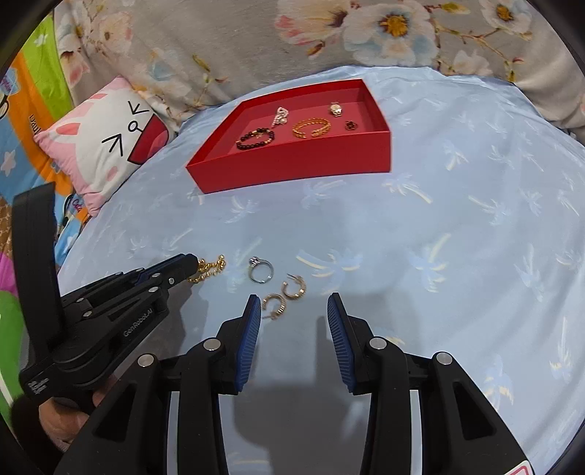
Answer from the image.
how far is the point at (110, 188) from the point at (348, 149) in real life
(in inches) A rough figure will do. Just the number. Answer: 23
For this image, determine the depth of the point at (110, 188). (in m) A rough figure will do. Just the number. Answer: 0.43
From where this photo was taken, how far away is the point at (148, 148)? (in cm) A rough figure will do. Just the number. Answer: 51
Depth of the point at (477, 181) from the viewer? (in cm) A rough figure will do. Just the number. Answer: 18
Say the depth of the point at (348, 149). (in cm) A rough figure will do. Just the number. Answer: 21
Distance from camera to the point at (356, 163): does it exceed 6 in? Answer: Yes
